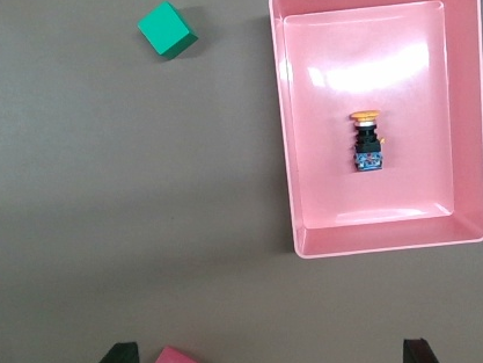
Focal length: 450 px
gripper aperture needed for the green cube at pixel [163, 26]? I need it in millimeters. Looks like 50 millimeters.
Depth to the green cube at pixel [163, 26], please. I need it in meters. About 0.565 meters.
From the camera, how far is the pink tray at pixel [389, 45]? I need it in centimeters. Somewhere near 60.8 centimeters.
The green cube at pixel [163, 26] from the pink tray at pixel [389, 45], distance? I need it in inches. Just about 11.7 inches.
